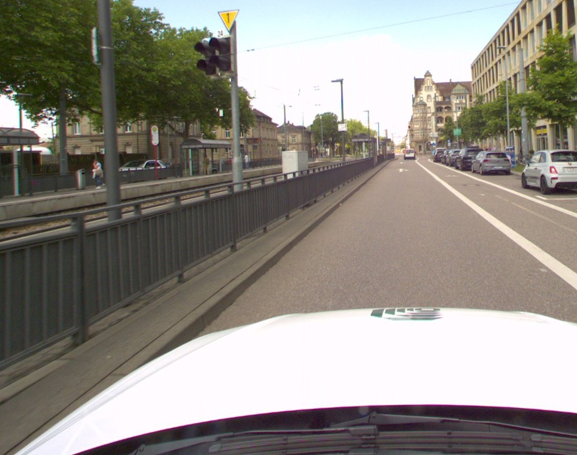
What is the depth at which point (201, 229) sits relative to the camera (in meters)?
5.68

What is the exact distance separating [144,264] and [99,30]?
214cm

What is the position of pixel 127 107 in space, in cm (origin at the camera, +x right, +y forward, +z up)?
(-1556, 4692, 1223)

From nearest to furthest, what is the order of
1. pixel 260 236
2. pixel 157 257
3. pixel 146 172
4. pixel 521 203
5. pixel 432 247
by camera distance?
pixel 157 257
pixel 432 247
pixel 260 236
pixel 521 203
pixel 146 172

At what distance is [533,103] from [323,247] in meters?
19.6

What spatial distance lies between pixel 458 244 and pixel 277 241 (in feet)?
9.56

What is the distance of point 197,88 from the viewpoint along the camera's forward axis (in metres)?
48.5

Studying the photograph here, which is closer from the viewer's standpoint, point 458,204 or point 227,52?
point 227,52

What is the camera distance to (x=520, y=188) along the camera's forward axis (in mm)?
14769

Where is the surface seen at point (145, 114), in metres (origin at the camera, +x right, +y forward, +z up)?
(-16.71, 56.03, 13.79)

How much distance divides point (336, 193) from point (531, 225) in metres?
7.81

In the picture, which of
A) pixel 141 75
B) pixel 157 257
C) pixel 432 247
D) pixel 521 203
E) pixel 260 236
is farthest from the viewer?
pixel 141 75

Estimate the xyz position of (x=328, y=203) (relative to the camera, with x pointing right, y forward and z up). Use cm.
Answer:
(112, 1180, 62)

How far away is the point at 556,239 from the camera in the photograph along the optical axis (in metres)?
6.34

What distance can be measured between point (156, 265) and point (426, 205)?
8.20m

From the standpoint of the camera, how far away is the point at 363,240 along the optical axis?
24.0 ft

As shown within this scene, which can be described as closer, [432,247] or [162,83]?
[432,247]

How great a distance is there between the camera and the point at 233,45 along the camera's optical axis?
675 cm

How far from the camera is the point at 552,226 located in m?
7.43

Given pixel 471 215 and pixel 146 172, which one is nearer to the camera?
pixel 471 215

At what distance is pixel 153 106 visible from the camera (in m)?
48.1

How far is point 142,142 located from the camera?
6519 cm

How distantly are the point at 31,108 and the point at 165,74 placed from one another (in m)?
11.7
